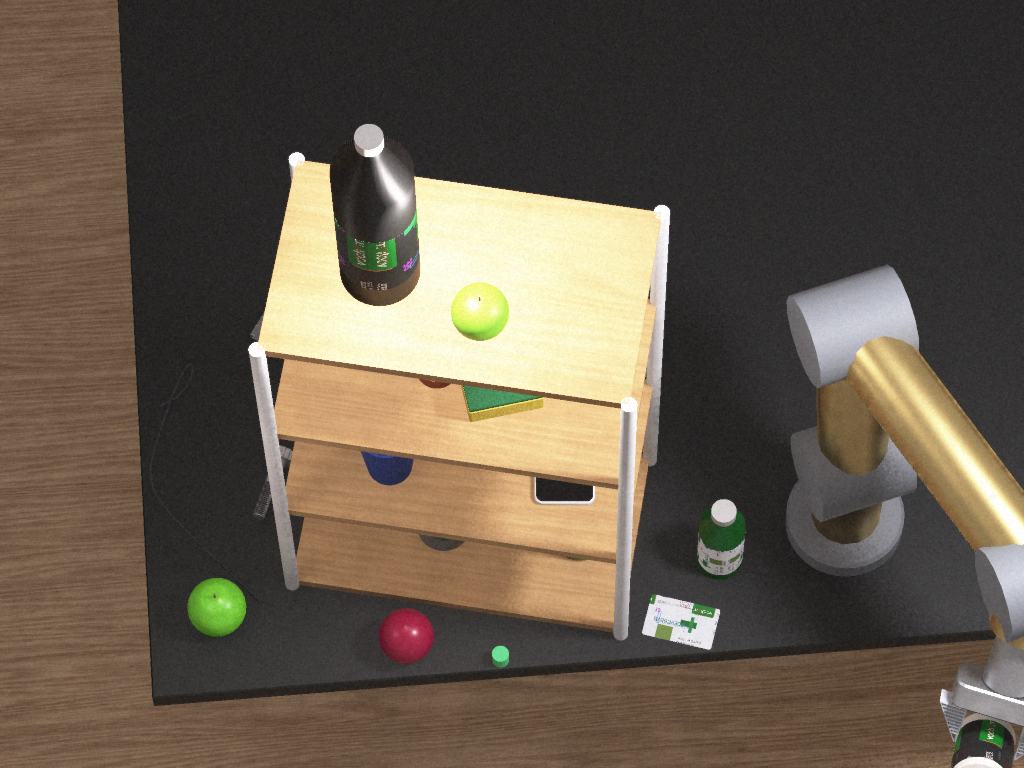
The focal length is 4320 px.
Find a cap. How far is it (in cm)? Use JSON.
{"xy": [500, 656], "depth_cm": 520.4}
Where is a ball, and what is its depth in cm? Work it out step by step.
Position in the image: (406, 636)
Edges: (387, 616), (425, 654)
Apparent size = √((425 - 387)² + (654 - 616)²) = 54 px
True size ≈ 6.5 cm
Depth = focal length × true size / apparent size = 4320 × 6.5 / 54 = 520.0 cm
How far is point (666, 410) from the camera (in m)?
5.358
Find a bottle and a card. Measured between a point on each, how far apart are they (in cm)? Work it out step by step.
Bottle: pixel (721, 540), depth ≈ 516.1 cm
Card: pixel (681, 622), depth ≈ 524.1 cm
Difference in the image plane ≈ 11.2 cm
Depth difference = 524.1 - 516.1 = 8.0 cm
Total distance = √(difference in the image plane² + depth difference²) = √(11.2² + 8.0²) = 13.8 cm
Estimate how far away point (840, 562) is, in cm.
523.5
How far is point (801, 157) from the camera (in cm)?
550.1
